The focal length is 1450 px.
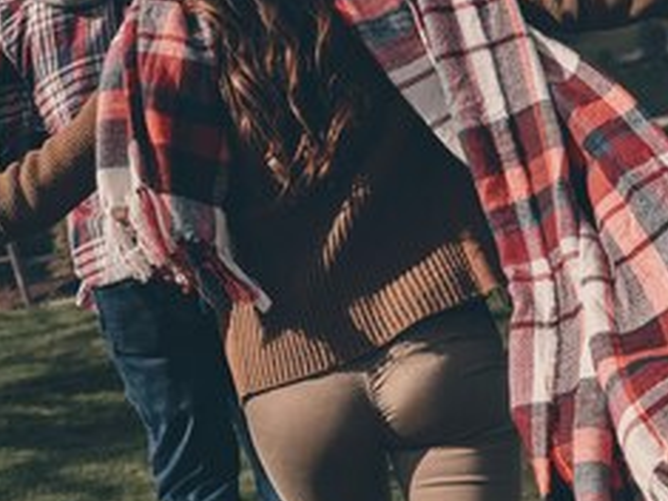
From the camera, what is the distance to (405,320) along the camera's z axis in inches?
84.7

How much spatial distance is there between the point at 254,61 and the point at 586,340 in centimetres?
66

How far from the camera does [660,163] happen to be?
7.46 feet

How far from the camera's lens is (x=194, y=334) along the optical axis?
328 centimetres

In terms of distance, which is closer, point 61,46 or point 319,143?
point 319,143

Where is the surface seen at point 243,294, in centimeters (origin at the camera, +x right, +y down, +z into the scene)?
(-14, 7, 220)

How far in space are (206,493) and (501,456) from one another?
4.15 feet

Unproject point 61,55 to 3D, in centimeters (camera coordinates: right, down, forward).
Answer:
(-60, -43, 313)

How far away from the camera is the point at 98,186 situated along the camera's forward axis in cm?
227

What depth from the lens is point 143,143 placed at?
2.15m

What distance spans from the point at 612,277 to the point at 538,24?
406mm

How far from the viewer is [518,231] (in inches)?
87.0

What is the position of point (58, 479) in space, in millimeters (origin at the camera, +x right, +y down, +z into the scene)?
(-1550, 1284, 8158)

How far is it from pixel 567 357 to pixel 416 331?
0.25 m

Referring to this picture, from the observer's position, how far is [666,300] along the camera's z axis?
2.25 metres

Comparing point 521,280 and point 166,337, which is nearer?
point 521,280

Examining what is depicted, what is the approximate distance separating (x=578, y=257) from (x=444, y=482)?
15.5 inches

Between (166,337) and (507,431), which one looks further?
(166,337)

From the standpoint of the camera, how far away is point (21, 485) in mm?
8131

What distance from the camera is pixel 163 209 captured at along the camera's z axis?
7.02 ft

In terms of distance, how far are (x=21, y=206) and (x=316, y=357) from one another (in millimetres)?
544
